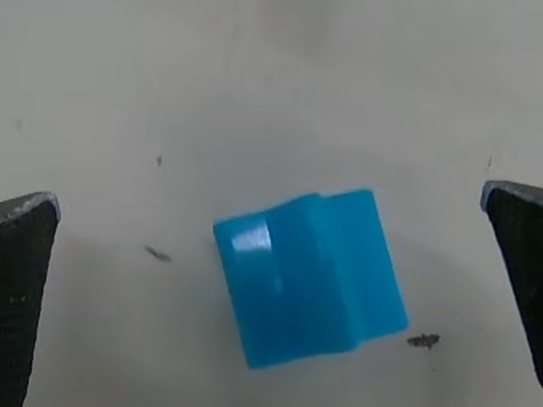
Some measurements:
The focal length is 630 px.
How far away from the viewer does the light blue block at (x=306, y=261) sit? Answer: 11 cm
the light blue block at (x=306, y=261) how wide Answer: 3 cm
